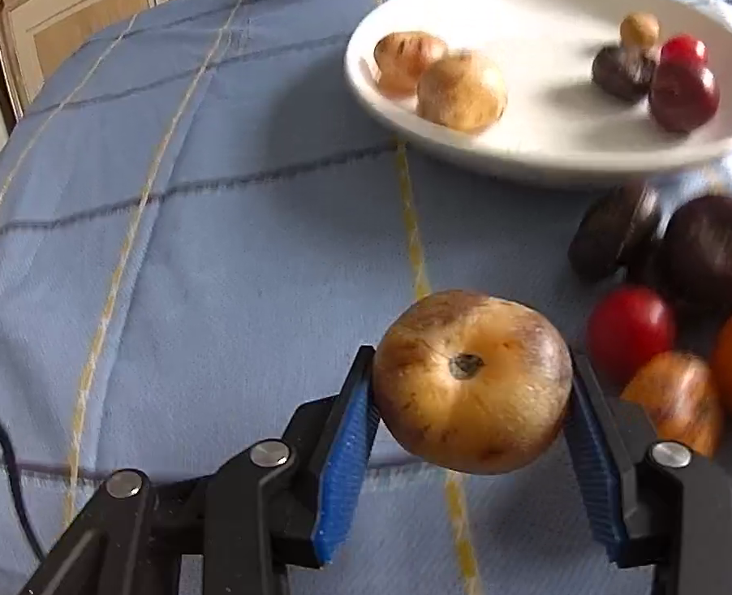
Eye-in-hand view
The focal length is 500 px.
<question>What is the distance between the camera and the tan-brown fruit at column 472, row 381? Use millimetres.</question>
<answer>100</answer>
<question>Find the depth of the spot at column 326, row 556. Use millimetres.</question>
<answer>70</answer>
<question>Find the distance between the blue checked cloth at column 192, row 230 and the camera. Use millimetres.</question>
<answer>252</answer>
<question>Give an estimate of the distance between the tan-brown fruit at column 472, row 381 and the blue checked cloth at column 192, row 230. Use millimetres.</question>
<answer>196</answer>
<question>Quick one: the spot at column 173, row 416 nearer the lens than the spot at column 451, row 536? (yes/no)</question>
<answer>no</answer>
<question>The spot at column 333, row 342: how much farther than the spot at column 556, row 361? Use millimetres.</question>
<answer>96</answer>
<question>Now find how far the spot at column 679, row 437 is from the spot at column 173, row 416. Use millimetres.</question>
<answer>179</answer>
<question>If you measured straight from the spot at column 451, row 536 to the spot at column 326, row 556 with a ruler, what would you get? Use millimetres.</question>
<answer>86</answer>
